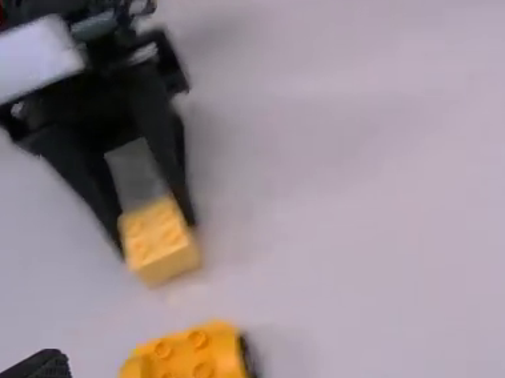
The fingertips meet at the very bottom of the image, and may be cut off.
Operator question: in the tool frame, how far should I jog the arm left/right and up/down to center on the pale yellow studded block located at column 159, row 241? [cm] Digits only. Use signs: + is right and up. -8.5, -7.3
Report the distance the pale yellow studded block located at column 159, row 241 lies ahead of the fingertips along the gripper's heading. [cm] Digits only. 16.2
